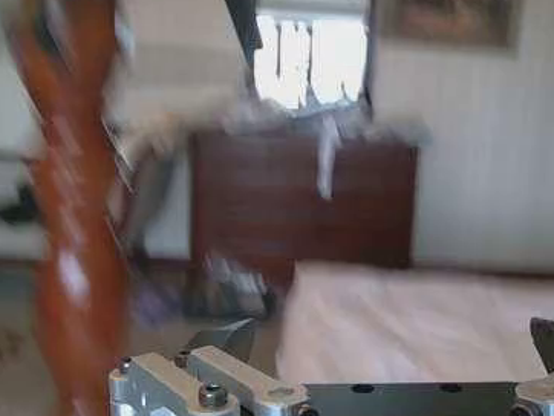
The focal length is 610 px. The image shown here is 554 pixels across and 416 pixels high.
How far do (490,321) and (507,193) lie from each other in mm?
2368

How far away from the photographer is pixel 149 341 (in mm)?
2718

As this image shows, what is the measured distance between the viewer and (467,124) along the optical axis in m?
3.488

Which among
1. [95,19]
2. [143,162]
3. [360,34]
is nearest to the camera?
[95,19]

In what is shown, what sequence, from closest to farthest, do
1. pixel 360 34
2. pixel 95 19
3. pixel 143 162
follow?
pixel 95 19 → pixel 143 162 → pixel 360 34

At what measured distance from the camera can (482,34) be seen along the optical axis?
3364mm

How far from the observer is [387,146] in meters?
3.053

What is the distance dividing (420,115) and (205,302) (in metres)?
1.623

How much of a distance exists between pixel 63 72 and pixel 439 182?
3304 millimetres

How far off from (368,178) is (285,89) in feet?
2.529

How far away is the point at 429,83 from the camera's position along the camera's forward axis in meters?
3.451

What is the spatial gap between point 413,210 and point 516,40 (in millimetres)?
1236

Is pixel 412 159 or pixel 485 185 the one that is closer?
pixel 412 159

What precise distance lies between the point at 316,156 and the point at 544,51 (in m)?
1.556

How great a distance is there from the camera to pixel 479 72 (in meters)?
3.419

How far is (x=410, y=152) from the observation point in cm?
305.0

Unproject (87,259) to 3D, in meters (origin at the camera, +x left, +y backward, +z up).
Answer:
(0.152, -0.518, -0.041)

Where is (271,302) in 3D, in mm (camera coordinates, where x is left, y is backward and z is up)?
(19, -3115, -476)

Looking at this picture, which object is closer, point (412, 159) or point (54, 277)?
point (54, 277)

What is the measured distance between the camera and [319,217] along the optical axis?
3.148 meters

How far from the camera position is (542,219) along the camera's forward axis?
357.6cm

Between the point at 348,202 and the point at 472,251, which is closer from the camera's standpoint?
the point at 348,202

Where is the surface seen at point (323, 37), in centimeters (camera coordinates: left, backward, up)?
(-26.9, -339.5, 97.1)
